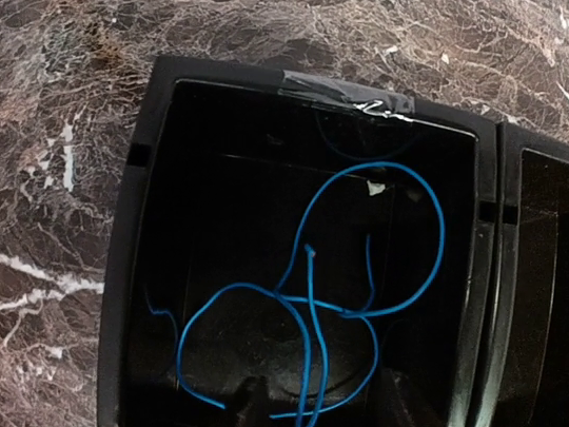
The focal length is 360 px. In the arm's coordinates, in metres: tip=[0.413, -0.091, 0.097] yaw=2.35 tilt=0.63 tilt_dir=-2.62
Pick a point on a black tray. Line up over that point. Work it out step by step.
Black tray: at (486, 260)
Where the gripper would land: (294, 338)
Offset right in the image ≈ 0.055 m
Offset up in the image ≈ 0.036 m
Image right, in the arm's axes = (cos(yaw), sin(yaw)) = (cos(2.35), sin(2.35)) = (-0.703, 0.711)
Image up, in the arm's axes = (-sin(yaw), cos(yaw)) = (-0.711, -0.703)
Move = offset right · image right + offset up · image up = 0.055 · (-0.703, 0.711) + 0.036 · (-0.711, -0.703) = (-0.064, 0.014) m
Target = tip + move = (0.413, -0.091) + (-0.064, 0.014) = (0.349, -0.077) m
Length of the move = √((-0.064)² + 0.014²) = 0.066 m
Lined up before the move (within 0.02 m)? 0.066 ≥ 0.02, so no
